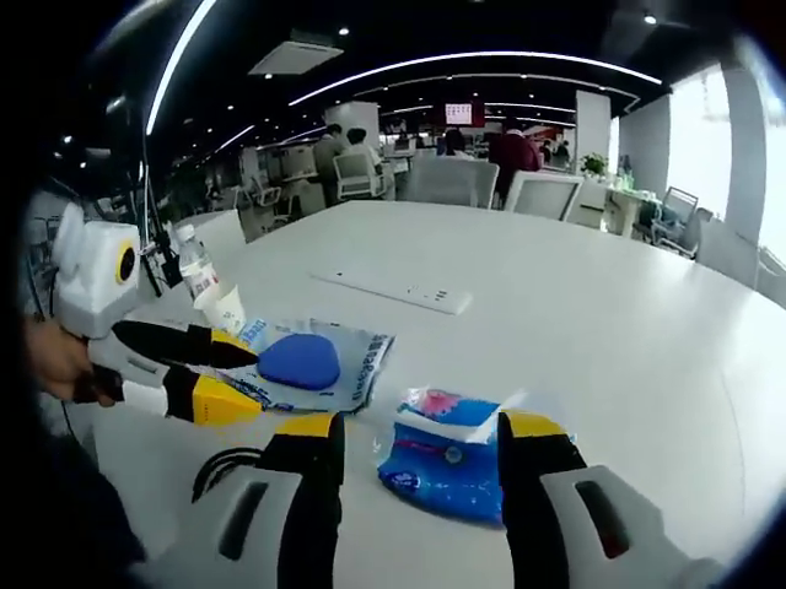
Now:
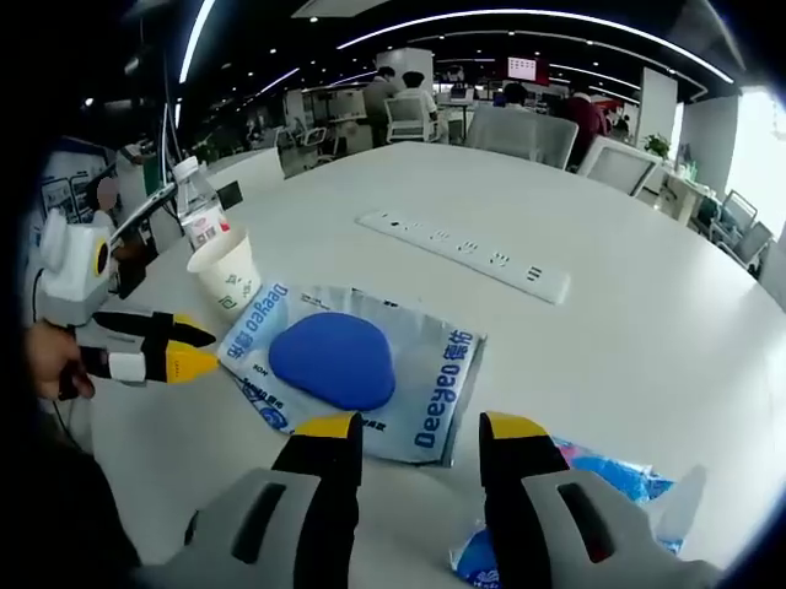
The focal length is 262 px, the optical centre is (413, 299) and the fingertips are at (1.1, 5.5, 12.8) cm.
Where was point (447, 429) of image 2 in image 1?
[368, 386]
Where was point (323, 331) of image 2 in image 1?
[293, 346]
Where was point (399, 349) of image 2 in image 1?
[342, 350]
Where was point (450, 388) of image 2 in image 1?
[370, 364]
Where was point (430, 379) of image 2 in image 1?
[359, 362]
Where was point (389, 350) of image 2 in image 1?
[336, 351]
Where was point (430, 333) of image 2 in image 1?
[361, 338]
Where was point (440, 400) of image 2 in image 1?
[364, 371]
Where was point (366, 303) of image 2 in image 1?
[320, 326]
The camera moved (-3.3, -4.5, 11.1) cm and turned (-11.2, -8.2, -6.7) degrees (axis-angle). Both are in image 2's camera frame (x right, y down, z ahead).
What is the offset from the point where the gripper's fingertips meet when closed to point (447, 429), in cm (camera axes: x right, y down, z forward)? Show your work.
Same point in image 1: (368, 386)
Lens distortion: small
Without the rotation = (368, 386) rotated by (11.2, 8.2, 6.7) degrees = (401, 328)
Shift in y = 328 - 429 = -101 px
Pixels from centre = 328 - 299 = 29 px
Depth = (focal length · move down - pixels from centre · move ahead) / shift = (262 · (-4.5) - 29 · 11.1) / (-101) = (-1179 - 321.9) / (-101) = -1500.9 / (-101) = 14.9 cm
Right of the camera ≈ 2.1 cm
Down from the camera ≈ 8.2 cm
From the fingertips = (right, down, depth) - fingertips = (2.1, 8.2, 14.9) - (1.1, 5.5, 12.8) = (1.0, 2.7, 2.1) cm
Between the fingers? no
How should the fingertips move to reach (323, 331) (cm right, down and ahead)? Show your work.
Same point in image 1: (293, 346)
Lens distortion: small
Without the rotation = (293, 346) rotated by (11.2, 8.2, 6.7) degrees = (335, 282)
Shift in y = 282 - 331 = -49 px
Pixels from centre = 282 - 299 = -17 px
Depth = (focal length · move down - pixels from centre · move ahead) / shift = (262 · (-4.5) - (-17) · 11.1) / (-49) = (-1179 - (-188.7)) / (-49) = -990.3 / (-49) = 20.2 cm
Right of the camera ≈ -7.3 cm
Down from the camera ≈ 2.7 cm
From the fingertips = (right, down, depth) - fingertips = (-7.3, 2.7, 20.2) - (1.1, 5.5, 12.8) = (-8.4, -2.8, 7.4) cm
Between the fingers? no
